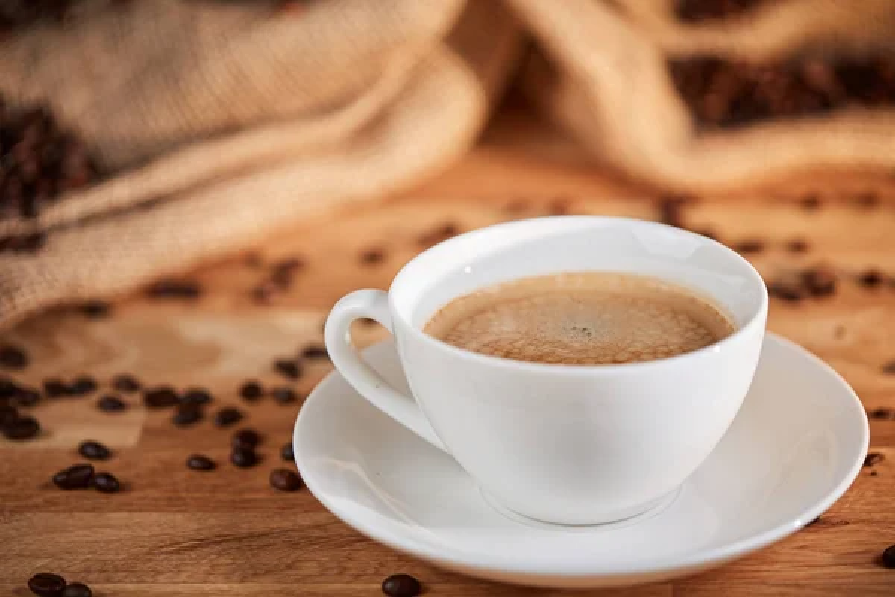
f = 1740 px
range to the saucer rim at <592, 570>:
40.7 cm.
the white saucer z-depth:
43.8 cm.
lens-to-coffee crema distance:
47.8 cm.
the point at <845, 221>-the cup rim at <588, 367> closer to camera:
The cup rim at <588, 367>.
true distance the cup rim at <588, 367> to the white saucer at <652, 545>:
5.3 cm.
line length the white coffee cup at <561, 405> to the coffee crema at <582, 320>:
6.0 cm.
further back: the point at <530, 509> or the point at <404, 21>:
The point at <404, 21>.
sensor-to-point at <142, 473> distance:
52.6 cm.
